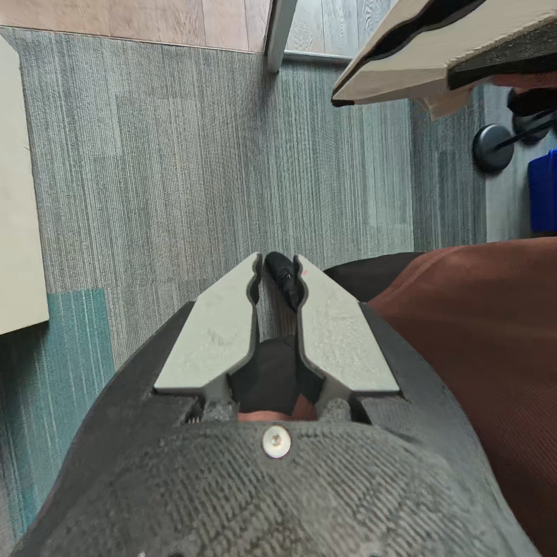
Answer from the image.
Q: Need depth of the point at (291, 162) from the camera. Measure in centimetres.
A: 102 centimetres.
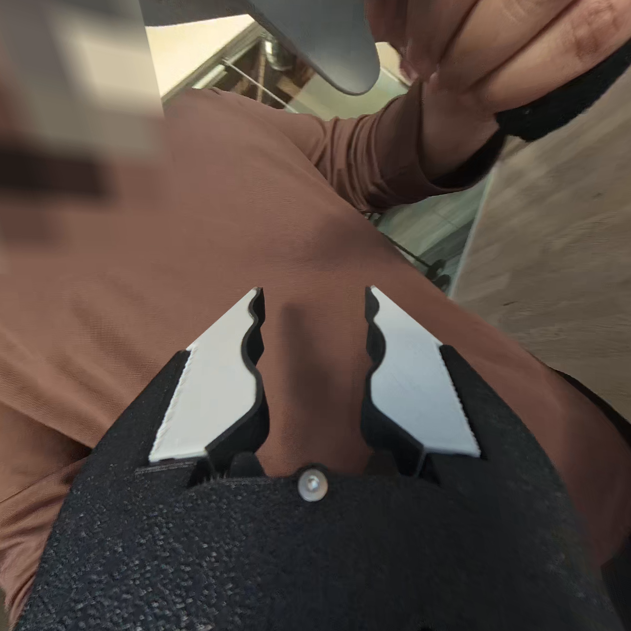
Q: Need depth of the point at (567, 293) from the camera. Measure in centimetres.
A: 120 centimetres.
